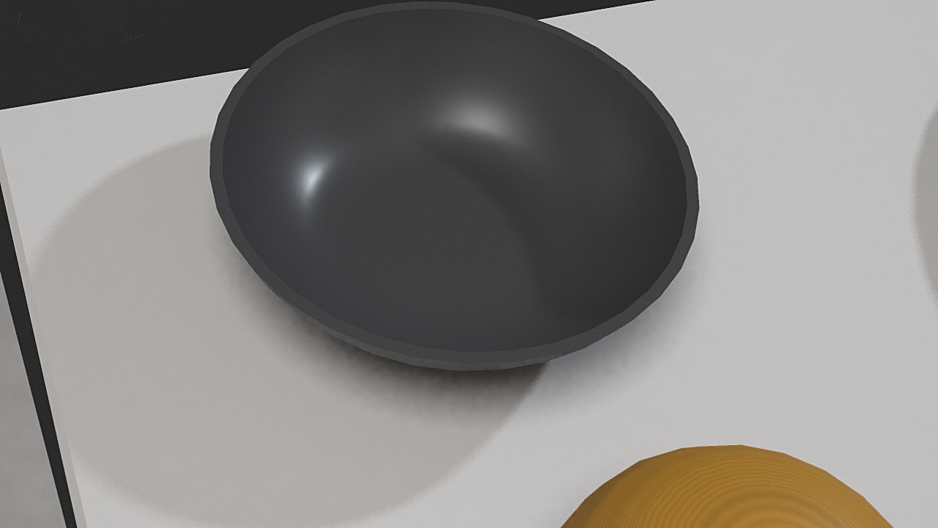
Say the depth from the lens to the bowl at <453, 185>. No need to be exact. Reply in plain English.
The bowl at <453, 185> lies at roughly 14 in from the camera.
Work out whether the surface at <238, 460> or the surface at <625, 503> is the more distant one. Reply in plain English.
Between the surface at <238, 460> and the surface at <625, 503>, the object deeper in the scene is the surface at <238, 460>.
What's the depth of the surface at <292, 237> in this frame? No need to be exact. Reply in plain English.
The z-distance from the camera to the surface at <292, 237> is 13 in.
